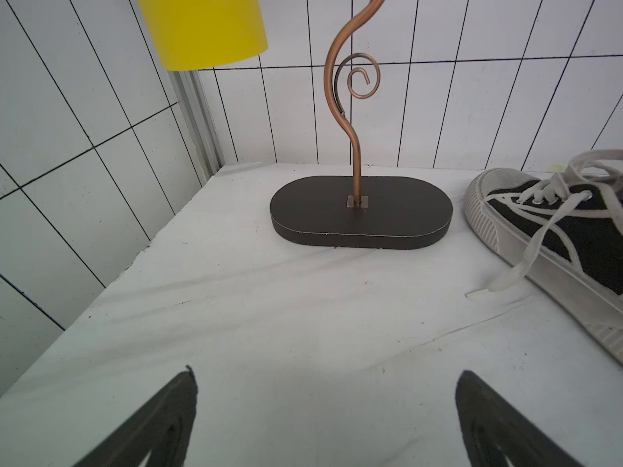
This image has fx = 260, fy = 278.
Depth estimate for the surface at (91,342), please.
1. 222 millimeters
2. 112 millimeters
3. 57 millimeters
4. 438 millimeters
1
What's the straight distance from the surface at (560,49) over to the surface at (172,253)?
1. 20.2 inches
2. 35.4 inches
1
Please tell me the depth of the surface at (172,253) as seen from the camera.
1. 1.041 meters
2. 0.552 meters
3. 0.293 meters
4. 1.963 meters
3
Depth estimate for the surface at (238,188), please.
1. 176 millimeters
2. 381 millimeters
2
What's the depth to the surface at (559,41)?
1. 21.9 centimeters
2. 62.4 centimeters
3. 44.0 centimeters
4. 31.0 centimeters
4
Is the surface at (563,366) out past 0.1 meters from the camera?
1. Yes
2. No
1
